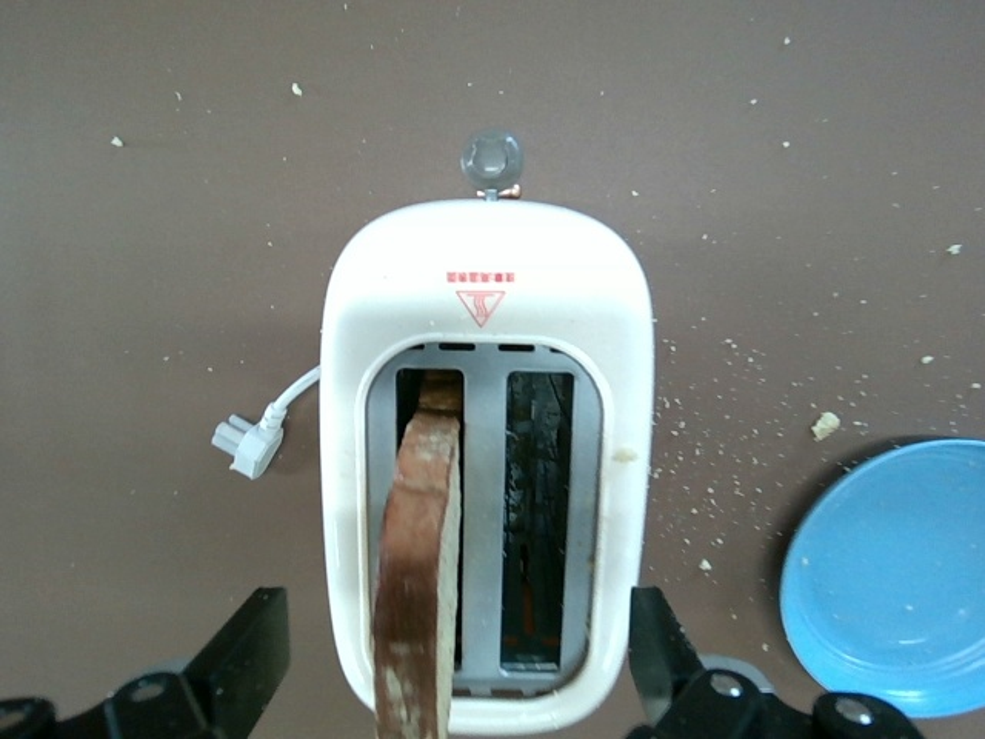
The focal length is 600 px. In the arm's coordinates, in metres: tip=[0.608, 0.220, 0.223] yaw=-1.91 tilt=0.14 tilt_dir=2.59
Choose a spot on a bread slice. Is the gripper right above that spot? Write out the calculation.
Bread slice: pixel (416, 607)
Spot straight below the gripper: (476, 495)
Error right in the picture: about -0.012 m
Error up in the picture: about -0.002 m
Picture right, in the arm's axes = (cos(yaw), sin(yaw)) = (cos(-1.91), sin(-1.91)) = (-0.333, -0.943)
Picture up, in the arm's axes = (-sin(yaw), cos(yaw)) = (0.943, -0.333)
Move = error right * picture right + error up * picture up = -0.012 * (-0.333, -0.943) + (-0.002) * (0.943, -0.333) = (0.002, 0.012) m
Target = tip + move = (0.608, 0.220) + (0.002, 0.012) = (0.610, 0.232) m
Distance to move = sqrt(0.002^2 + 0.012^2) = 0.012 m
Lined up (within 0.02 m)? 0.012 < 0.02, so yes
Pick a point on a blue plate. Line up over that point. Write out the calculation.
Blue plate: pixel (884, 568)
Spot straight below the gripper: (476, 495)
Error right in the picture: about 0.263 m
Error up in the picture: about -0.124 m
Picture right, in the arm's axes = (cos(yaw), sin(yaw)) = (cos(-1.91), sin(-1.91)) = (-0.333, -0.943)
Picture up, in the arm's axes = (-sin(yaw), cos(yaw)) = (0.943, -0.333)
Move = error right * picture right + error up * picture up = 0.263 * (-0.333, -0.943) + (-0.124) * (0.943, -0.333) = (-0.205, -0.207) m
Target = tip + move = (0.608, 0.220) + (-0.205, -0.207) = (0.403, 0.013) m
Distance to move = sqrt((-0.205)^2 + (-0.207)^2) = 0.291 m
Lined up already (within 0.02 m)? 0.291 >= 0.02, so no
